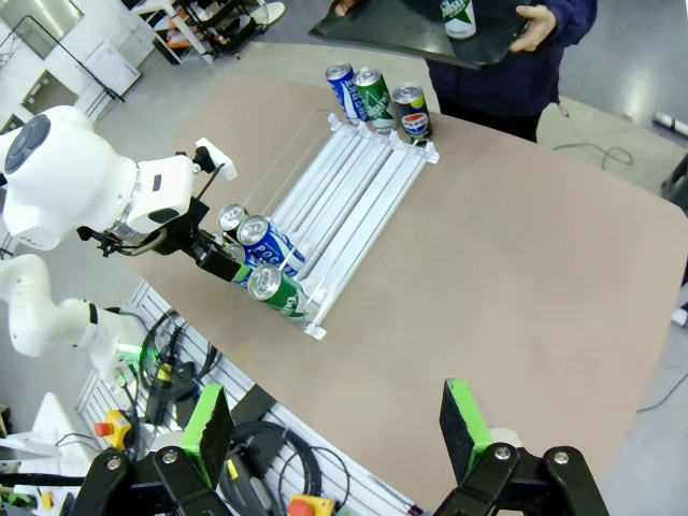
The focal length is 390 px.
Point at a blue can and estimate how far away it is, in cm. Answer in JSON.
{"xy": [340, 72], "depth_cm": 64.9}
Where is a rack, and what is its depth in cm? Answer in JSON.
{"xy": [340, 203], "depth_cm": 69.1}
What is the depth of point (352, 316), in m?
0.61
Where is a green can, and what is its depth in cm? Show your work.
Position in the image: (271, 287)
Edge pixels: (271, 306), (287, 277)
Size in pixels = sqrt((287 - 271)**2 + (306 - 277)**2) = 33 px
True size ~ 4.6 cm
Distance = focal length * true size / size in pixels = 390 * 4.6 / 33 = 54.4 cm
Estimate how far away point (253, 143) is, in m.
0.85
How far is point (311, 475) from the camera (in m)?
0.67
